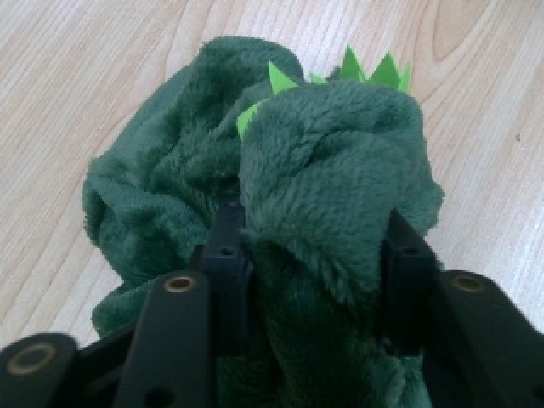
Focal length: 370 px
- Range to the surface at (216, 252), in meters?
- Roughly 0.078 m.
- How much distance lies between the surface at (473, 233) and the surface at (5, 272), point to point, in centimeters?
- It comes to 21.9 cm.
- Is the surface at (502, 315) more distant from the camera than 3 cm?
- Yes
